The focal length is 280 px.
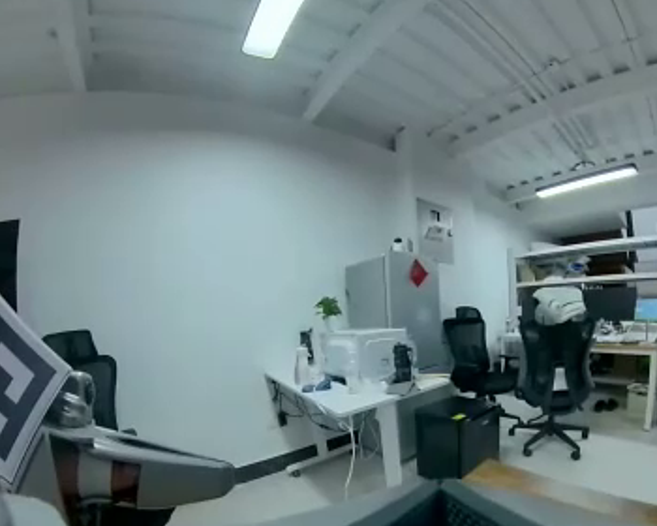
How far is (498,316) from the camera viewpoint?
9.643 ft

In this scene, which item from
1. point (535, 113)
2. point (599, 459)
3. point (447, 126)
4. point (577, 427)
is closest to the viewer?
point (599, 459)

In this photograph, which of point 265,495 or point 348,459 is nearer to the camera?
point 265,495

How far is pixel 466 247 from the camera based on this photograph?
8.746 ft

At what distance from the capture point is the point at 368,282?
1.939 m

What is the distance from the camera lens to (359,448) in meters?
1.850

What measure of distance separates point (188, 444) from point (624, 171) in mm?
4049

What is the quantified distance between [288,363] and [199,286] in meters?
0.746

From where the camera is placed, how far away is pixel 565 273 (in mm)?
2695

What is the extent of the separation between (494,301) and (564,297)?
6.241 ft

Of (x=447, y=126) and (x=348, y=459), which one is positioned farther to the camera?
(x=447, y=126)

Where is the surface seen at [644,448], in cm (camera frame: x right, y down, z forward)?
(199.6, 111.1, 78.6)

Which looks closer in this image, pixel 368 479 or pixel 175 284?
pixel 368 479

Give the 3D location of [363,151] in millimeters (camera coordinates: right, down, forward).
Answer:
(261, -980, 2546)

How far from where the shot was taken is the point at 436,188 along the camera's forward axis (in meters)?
2.610

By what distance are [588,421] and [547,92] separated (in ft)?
9.117

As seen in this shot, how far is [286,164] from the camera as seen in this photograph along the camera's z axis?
2240mm

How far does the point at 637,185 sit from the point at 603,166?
1.682 feet

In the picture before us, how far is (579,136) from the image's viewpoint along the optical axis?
2070mm

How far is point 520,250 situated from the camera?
3446mm

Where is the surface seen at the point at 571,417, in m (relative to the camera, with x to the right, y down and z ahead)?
(2.000, 1.243, 1.528)

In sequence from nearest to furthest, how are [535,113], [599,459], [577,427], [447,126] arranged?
[599,459], [577,427], [535,113], [447,126]

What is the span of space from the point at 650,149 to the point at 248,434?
176.27 inches
